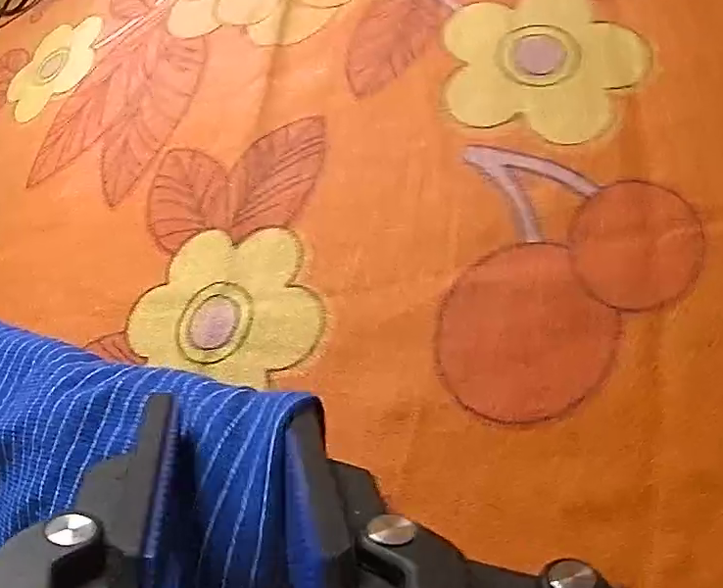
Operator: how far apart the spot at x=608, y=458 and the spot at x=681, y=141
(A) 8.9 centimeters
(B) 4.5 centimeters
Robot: (A) 8.9 centimeters
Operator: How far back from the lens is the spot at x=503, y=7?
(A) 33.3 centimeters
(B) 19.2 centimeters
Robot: (B) 19.2 centimeters
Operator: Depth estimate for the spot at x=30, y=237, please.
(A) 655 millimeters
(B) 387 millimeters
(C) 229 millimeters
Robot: (C) 229 millimeters
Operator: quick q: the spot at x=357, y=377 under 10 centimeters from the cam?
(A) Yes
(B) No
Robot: (B) No
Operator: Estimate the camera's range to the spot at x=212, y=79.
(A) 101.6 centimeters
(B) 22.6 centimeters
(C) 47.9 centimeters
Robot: (B) 22.6 centimeters
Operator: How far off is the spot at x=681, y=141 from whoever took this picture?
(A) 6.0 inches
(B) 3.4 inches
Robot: (A) 6.0 inches
